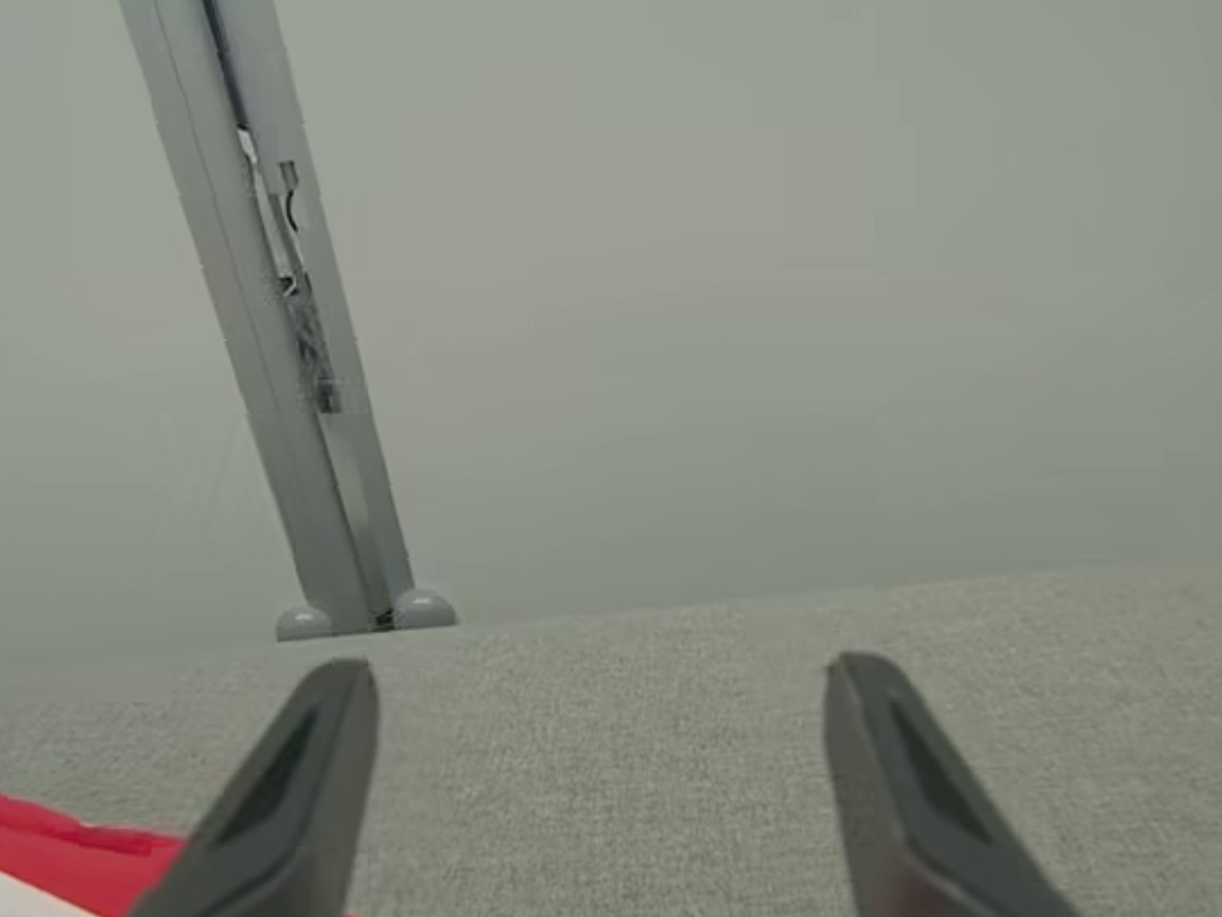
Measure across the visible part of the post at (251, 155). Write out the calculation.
True span: about 7.7 cm
Edge pixels: (172, 177), (308, 141)
Apparent span = sqrt((308 - 172)^2 + (177 - 141)^2) = 141 px
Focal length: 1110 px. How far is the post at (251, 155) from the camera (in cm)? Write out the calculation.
Distance from the camera = focal length * true span / apparent span = 1110 * 7.7 / 141 = 60.6 cm
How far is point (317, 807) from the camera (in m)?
0.088
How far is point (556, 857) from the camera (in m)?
0.272
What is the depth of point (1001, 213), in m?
0.574
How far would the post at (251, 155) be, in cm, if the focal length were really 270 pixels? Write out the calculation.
Distance from the camera = focal length * true span / apparent span = 270 * 7.7 / 141 = 14.7 cm
